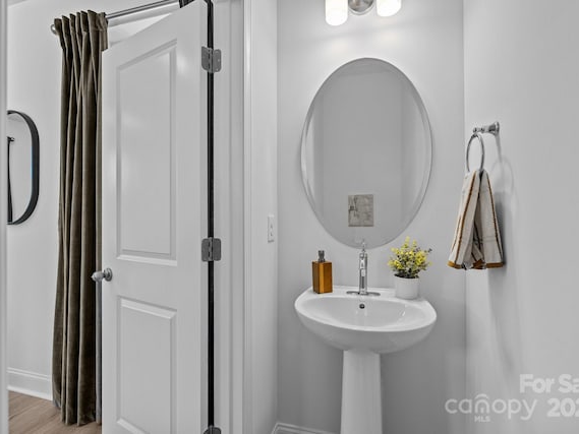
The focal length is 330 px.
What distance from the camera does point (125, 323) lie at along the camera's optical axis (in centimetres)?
158

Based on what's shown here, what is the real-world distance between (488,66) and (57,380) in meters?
2.81

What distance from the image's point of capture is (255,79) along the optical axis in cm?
151

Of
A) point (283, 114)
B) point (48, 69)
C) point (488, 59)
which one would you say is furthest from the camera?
point (48, 69)

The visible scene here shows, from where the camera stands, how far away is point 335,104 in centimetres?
174

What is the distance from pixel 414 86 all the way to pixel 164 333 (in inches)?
63.9

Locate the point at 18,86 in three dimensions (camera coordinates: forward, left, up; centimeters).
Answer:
(234, 186, 90)

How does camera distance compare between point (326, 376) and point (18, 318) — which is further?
point (18, 318)

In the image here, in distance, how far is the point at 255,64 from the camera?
1.51 meters

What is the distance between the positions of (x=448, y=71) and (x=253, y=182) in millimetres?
1059

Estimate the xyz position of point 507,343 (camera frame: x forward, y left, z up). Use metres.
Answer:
(1.01, -0.68, -0.39)

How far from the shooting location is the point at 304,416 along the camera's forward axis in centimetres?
175

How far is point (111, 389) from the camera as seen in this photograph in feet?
5.35

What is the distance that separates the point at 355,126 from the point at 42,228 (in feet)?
7.07

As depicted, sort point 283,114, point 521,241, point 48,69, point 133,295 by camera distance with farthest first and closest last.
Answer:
point 48,69, point 283,114, point 133,295, point 521,241

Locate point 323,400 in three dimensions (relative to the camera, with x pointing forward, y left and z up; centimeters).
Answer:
(173, -18, -96)

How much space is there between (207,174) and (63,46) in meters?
1.49

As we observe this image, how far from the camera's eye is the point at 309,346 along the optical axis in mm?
1761

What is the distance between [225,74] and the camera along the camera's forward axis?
1381 millimetres

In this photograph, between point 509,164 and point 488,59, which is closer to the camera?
point 509,164

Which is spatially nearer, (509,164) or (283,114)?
(509,164)

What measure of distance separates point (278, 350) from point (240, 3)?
1.68m

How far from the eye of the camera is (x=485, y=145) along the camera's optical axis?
1.23 metres
